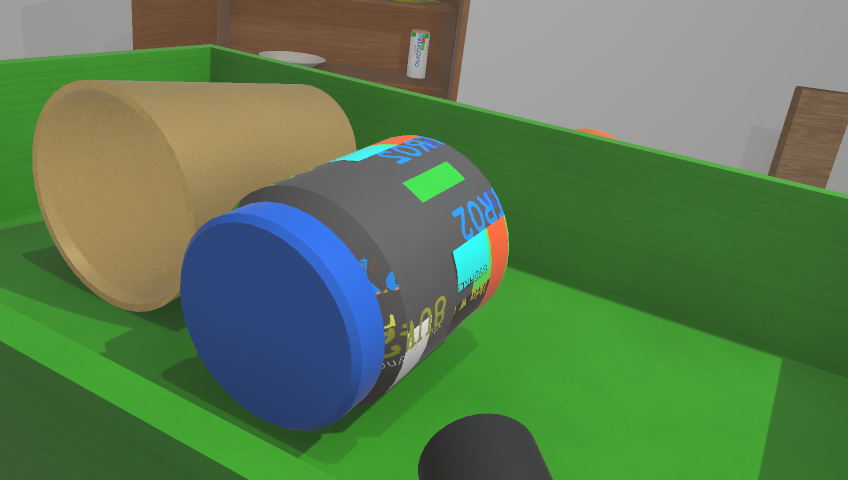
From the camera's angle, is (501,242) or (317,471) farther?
(501,242)

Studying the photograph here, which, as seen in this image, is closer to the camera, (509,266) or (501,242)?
(501,242)

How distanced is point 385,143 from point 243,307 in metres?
0.082

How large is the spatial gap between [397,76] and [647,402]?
1901mm

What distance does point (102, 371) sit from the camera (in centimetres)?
12.0

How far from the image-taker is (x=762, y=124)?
3.114 meters

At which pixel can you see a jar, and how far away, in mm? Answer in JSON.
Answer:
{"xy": [342, 278], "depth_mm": 190}

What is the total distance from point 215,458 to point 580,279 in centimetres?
26.1

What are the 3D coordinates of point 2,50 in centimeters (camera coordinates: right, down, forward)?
(-155.2, -69.8, 266.7)

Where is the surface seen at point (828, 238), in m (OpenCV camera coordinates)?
(0.160, -0.001, 0.286)

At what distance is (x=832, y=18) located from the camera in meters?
2.963

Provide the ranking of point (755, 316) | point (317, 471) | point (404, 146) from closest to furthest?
point (317, 471), point (404, 146), point (755, 316)

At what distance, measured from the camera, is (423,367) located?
266mm

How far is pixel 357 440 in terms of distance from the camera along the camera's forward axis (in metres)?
0.223

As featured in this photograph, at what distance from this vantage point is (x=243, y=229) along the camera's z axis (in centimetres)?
19.7

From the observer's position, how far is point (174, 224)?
0.322 m

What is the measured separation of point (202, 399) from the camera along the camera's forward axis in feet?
0.763
